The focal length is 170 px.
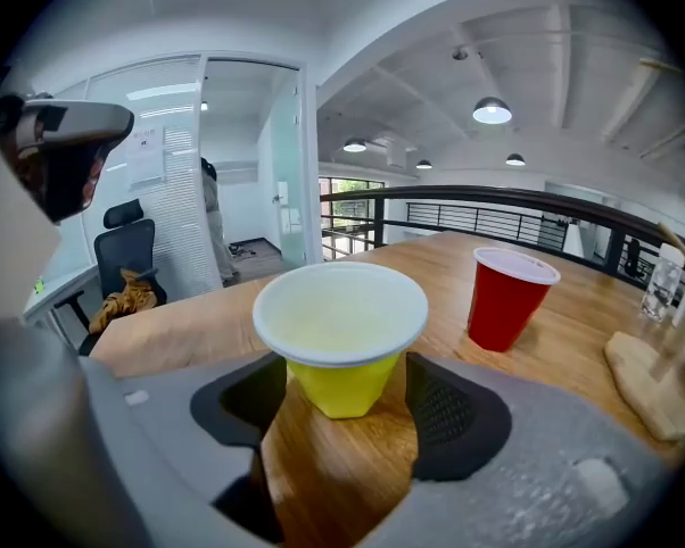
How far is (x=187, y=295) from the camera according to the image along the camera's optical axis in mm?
1250

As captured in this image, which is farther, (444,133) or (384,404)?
(444,133)

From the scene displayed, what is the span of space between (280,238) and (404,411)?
2544mm

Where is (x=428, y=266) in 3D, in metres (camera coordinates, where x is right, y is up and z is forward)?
(0.159, 0.013, 0.298)

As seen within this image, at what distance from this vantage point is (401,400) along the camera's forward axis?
0.095 meters

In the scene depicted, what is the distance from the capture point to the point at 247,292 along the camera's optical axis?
9.00 inches

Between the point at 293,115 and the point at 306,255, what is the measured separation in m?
1.443

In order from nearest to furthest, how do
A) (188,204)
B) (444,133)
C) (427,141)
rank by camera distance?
(188,204)
(444,133)
(427,141)

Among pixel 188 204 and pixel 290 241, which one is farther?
pixel 290 241

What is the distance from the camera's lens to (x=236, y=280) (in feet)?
7.199

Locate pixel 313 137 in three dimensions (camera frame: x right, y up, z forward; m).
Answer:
(-0.274, 1.280, 1.335)

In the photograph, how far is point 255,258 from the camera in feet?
9.862

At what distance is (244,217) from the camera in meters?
3.837

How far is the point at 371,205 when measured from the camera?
646.5 centimetres

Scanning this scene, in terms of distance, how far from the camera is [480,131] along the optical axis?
332.2cm

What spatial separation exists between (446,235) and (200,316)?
2.292 ft

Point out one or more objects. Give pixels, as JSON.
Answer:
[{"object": "red cup", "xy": [505, 299]}, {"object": "yellow cup", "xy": [341, 343]}]

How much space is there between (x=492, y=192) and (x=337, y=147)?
475.2 cm
